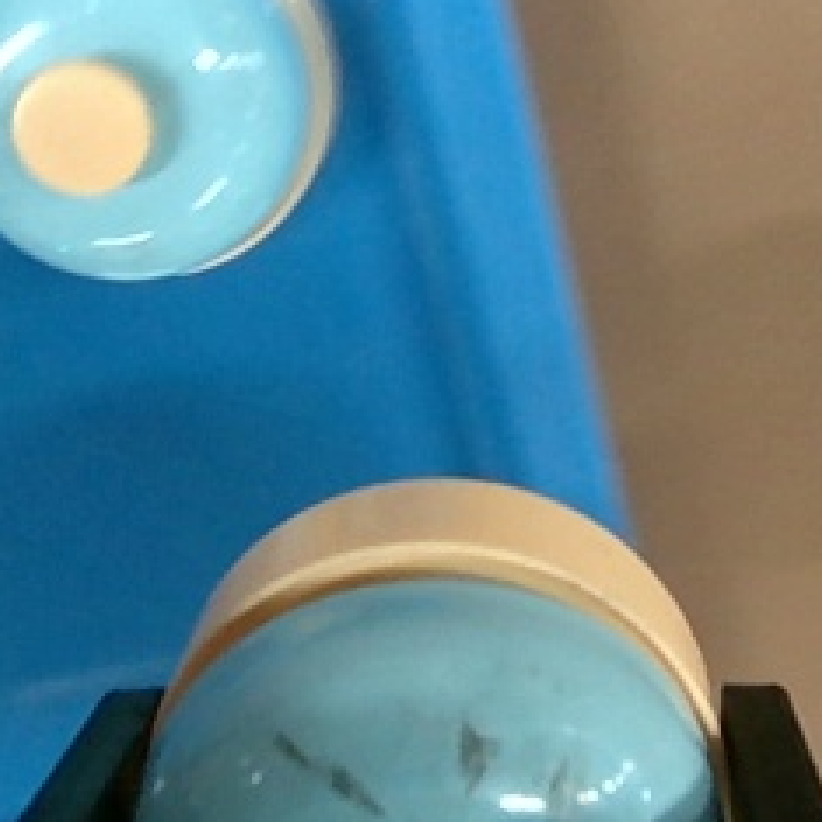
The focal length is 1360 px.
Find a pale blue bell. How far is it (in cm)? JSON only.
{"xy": [442, 757], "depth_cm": 11.8}
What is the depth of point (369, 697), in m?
0.12
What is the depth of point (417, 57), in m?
0.20
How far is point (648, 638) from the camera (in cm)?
13.6
